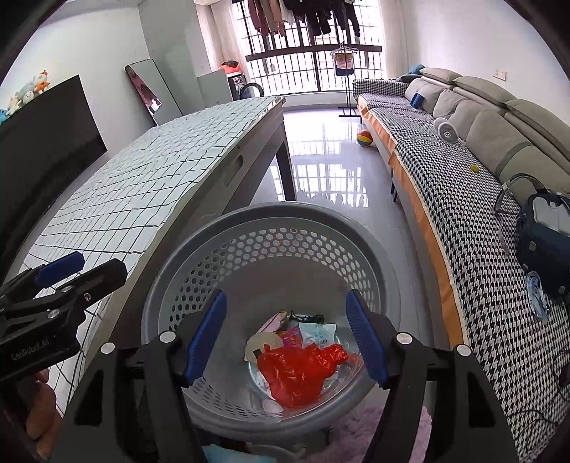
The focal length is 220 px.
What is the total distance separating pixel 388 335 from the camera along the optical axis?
75 mm

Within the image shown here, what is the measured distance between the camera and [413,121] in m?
1.202

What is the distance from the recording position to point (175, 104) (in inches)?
73.98

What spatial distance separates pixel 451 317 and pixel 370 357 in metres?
0.570

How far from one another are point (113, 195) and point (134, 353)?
0.501 m

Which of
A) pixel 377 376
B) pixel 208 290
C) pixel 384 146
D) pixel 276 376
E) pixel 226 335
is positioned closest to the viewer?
pixel 377 376

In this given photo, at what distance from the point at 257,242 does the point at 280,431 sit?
0.247 m

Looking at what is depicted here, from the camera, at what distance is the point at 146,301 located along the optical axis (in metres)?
0.206

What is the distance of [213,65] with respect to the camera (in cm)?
212.0

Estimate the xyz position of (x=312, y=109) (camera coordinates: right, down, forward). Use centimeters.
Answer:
(44.0, -224.6, 318.1)

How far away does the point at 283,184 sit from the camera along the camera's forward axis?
1.064 meters

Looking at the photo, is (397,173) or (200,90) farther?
(200,90)

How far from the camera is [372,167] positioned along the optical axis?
65.41 inches

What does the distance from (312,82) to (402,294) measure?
3.672 meters

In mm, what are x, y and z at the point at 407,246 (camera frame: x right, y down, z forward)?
(656, 20, 1061)

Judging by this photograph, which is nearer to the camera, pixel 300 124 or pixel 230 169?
pixel 230 169

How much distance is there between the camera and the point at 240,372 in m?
0.349

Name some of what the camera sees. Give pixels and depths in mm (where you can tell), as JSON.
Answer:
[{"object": "cream woolly ball", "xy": [258, 344], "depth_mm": 355}, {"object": "grey perforated basket", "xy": [200, 246], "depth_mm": 276}, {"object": "white checked cloth", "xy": [143, 178], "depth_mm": 396}, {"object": "crumpled red plastic bag", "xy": [299, 370], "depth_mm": 263}, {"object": "long sofa", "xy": [481, 160]}]
